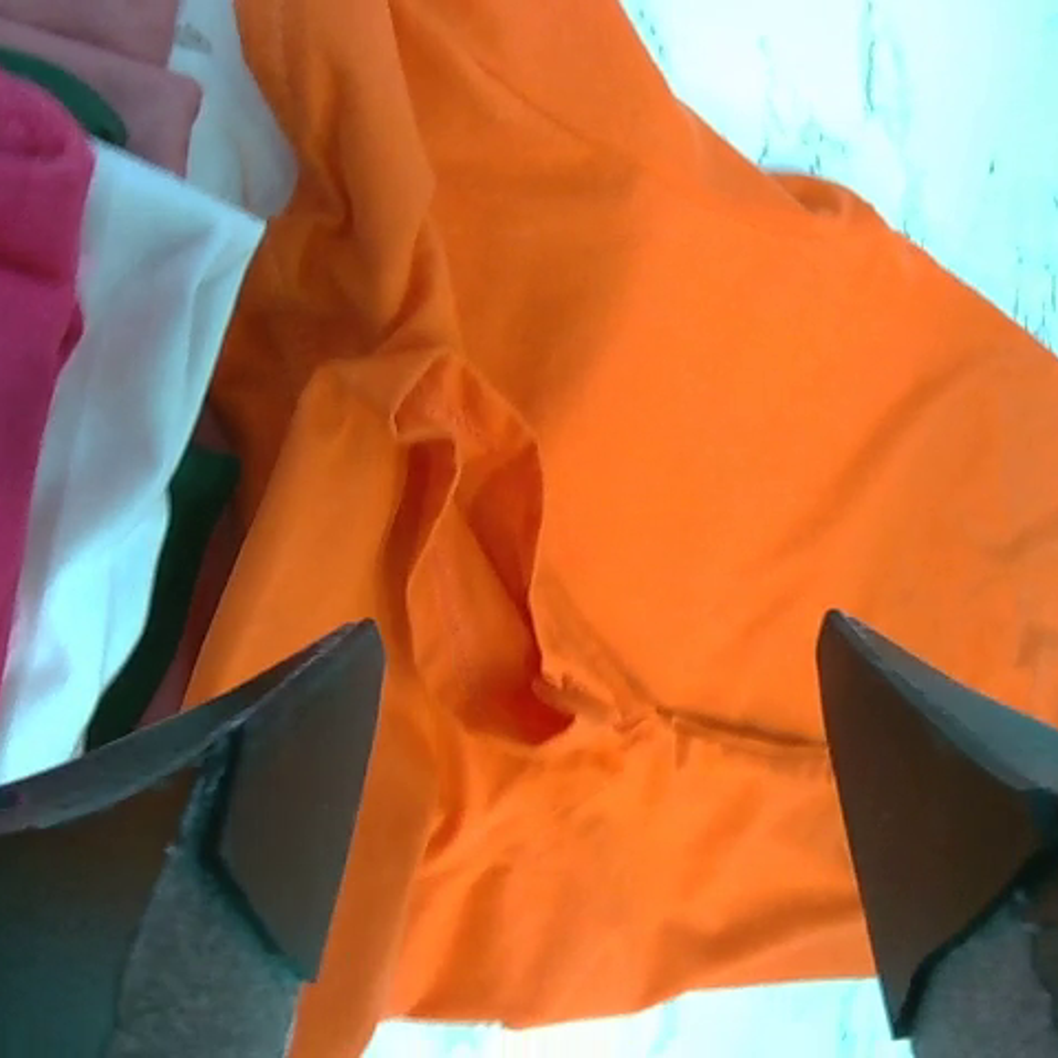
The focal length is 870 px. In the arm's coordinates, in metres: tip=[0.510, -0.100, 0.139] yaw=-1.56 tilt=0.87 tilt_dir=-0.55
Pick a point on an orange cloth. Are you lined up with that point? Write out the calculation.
Orange cloth: pixel (589, 402)
Where the gripper would land if lowered straight down: (420, 555)
Gap right in the image ≈ 0.063 m
Gap up in the image ≈ 0.036 m
Image right, in the arm's axes = (cos(yaw), sin(yaw)) = (cos(-1.56), sin(-1.56)) = (0.011, -1.000)
Image up, in the arm's axes = (-sin(yaw), cos(yaw)) = (1.000, 0.011)
Move = gap right * image right + gap up * image up = 0.063 * (0.011, -1.000) + 0.036 * (1.000, 0.011) = (0.037, -0.063) m
New position = tip + move = (0.510, -0.100) + (0.037, -0.063) = (0.547, -0.163) m
Distance to move = sqrt(0.037^2 + (-0.063)^2) = 0.073 m
Lined up (within 0.02 m)? 0.073 >= 0.02, so no
